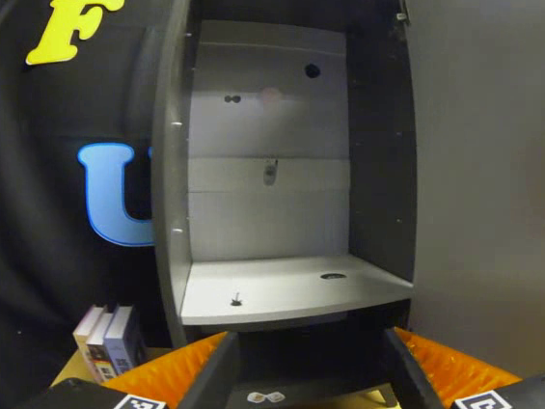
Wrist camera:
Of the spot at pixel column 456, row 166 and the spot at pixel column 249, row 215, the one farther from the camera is the spot at pixel column 249, row 215.
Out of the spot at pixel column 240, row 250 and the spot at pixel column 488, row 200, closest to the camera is the spot at pixel column 488, row 200.
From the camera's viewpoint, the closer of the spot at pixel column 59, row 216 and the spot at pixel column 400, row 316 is the spot at pixel column 400, row 316.
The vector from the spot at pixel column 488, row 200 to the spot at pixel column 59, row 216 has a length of 93.9 centimeters.
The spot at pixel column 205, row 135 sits 64.6 centimeters from the camera.
